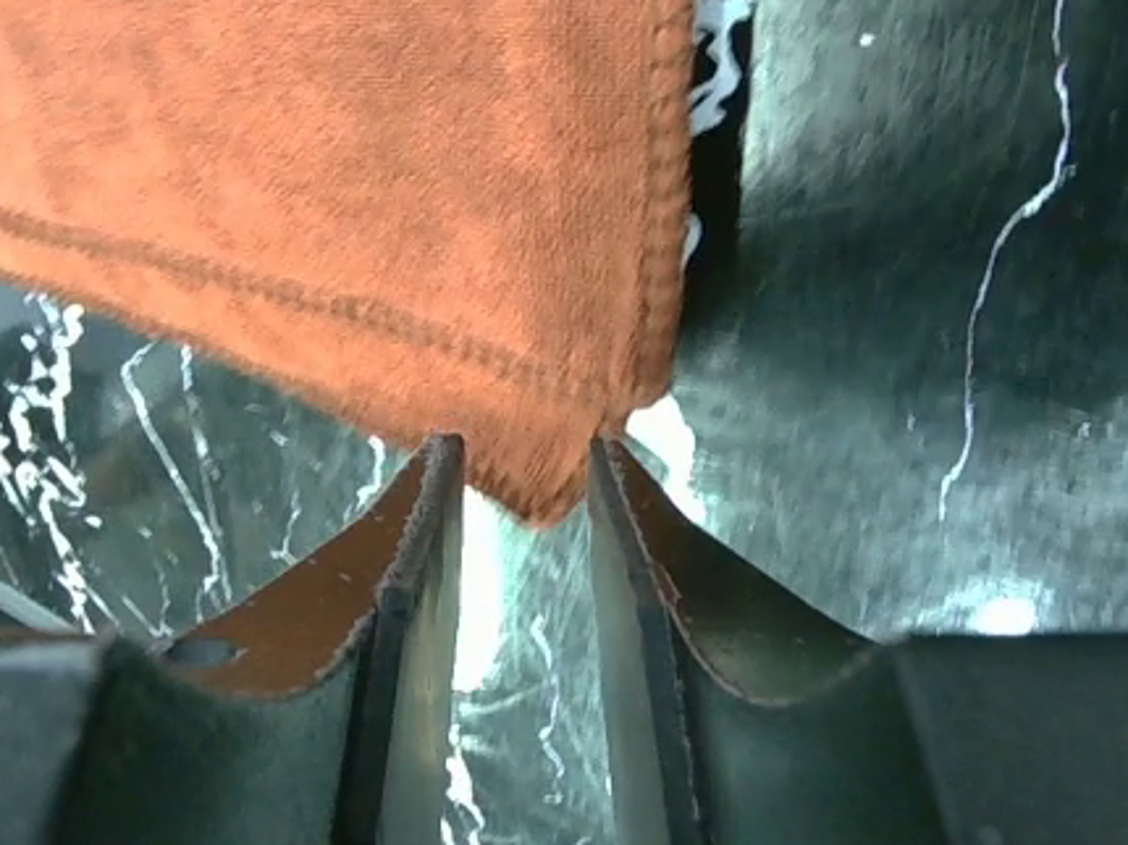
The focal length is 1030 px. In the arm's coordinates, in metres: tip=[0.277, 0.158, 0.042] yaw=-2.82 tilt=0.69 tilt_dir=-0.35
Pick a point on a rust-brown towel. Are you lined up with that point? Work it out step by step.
Rust-brown towel: pixel (242, 17)
Going straight down, the gripper lands at: (602, 388)
Offset right in the image ≈ -0.072 m
Offset up in the image ≈ 0.053 m
Image right, in the arm's axes = (cos(yaw), sin(yaw)) = (cos(-2.82), sin(-2.82)) = (-0.949, -0.316)
Image up, in the arm's axes = (-sin(yaw), cos(yaw)) = (0.316, -0.949)
Move = offset right · image right + offset up · image up = -0.072 · (-0.949, -0.316) + 0.053 · (0.316, -0.949) = (0.085, -0.028) m
New position = tip + move = (0.277, 0.158) + (0.085, -0.028) = (0.362, 0.130) m
Distance to move = √(0.085² + (-0.028)²) = 0.089 m
Lined up (within 0.02 m)? 0.089 ≥ 0.02, so no
